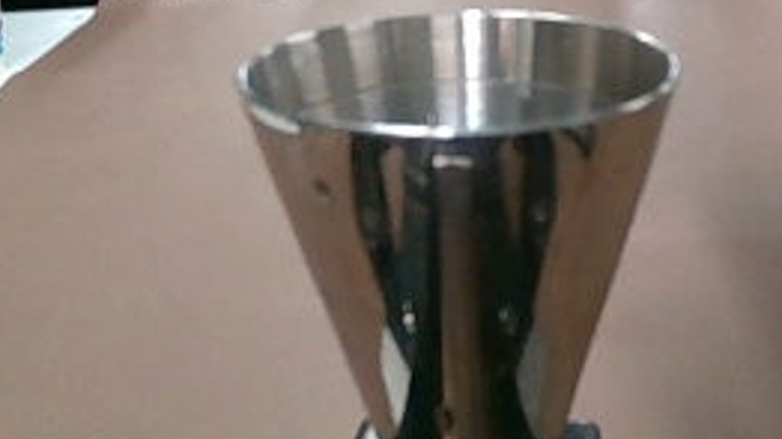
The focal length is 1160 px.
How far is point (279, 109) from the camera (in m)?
0.125
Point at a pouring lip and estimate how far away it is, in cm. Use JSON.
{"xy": [279, 120], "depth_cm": 11.2}
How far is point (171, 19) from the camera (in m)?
1.168
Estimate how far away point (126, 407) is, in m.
0.475
